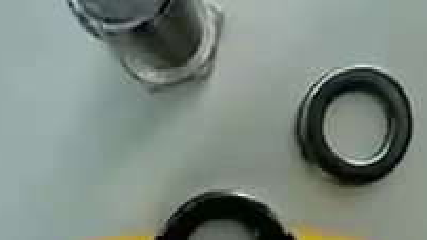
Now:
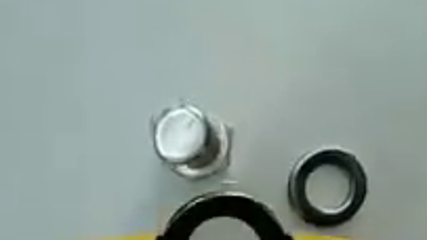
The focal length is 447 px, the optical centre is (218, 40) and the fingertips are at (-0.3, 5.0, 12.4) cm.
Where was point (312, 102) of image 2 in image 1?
[343, 17]
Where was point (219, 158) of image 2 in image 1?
[199, 58]
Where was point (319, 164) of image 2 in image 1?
[346, 90]
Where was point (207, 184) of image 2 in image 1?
[176, 100]
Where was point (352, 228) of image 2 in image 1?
[383, 189]
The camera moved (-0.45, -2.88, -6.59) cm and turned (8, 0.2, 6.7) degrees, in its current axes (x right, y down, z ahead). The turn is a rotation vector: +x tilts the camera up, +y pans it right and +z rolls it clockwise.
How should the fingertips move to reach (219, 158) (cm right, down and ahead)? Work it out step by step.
Match in image 1: (199, 58)
Lens distortion: too large to triangulate
Depth ~ 18.7 cm
Right of the camera ~ 0.1 cm
Down from the camera ~ 5.1 cm
From the fingertips = (right, down, depth) - fingertips = (0.1, 5.1, 18.7) - (-0.3, 5.0, 12.4) = (0.4, 0.1, 6.3) cm
Would closing now pinch that exact spot? no
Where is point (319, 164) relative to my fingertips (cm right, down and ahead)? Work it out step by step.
Match in image 1: (346, 90)
Lens distortion: small
Without the rotation = (346, 90) rotated by (-8, -0.2, -6.7) degrees = (356, 139)
Shift in x = 356 - 319 = 37 px
Pixels from centre = 356 - 218 = 138 px
Depth = (focal length * move right - pixels from centre * move ahead) / shift = (447 * (-0.45) - 138 * (-6.59)) / 37 = (-201.15 - (-909.42)) / 37 = 708.27 / 37 = 19.1 cm
Right of the camera ~ 4.5 cm
Down from the camera ~ 5.6 cm
From the fingertips = (right, down, depth) - fingertips = (4.5, 5.6, 19.1) - (-0.3, 5.0, 12.4) = (4.8, 0.6, 6.7) cm
Would closing now pinch that exact spot? no
